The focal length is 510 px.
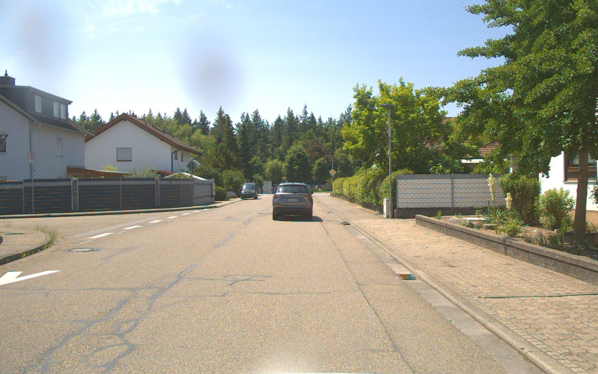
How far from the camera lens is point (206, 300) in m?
6.74

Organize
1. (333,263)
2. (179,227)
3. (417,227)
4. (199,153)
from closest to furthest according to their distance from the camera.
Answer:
(333,263)
(417,227)
(179,227)
(199,153)

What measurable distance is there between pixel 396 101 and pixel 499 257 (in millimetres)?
15903

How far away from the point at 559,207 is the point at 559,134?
230 inches

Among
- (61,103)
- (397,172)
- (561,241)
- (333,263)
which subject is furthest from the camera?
(61,103)

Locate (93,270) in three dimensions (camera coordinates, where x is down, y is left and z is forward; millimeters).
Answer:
(1437, 3704, 9327)

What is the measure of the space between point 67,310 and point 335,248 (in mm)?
6872

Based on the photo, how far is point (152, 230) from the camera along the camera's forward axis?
17.6m

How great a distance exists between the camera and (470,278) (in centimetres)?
823

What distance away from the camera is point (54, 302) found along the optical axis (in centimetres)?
696

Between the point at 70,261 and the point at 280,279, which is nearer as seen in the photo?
the point at 280,279

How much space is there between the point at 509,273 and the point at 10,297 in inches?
301

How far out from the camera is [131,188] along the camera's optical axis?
32.7 meters

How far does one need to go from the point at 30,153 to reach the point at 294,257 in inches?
927

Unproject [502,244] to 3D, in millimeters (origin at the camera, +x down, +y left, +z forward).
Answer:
(1180, -4352, 10971)

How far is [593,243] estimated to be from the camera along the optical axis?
38.1ft

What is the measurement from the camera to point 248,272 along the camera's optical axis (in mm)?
9028

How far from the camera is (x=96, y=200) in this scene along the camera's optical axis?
1226 inches

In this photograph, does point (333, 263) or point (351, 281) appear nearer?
point (351, 281)

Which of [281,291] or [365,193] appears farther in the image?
[365,193]

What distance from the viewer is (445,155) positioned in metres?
24.2

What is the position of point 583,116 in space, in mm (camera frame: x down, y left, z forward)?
(-1257, -5328, 9546)

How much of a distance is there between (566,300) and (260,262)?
546 cm
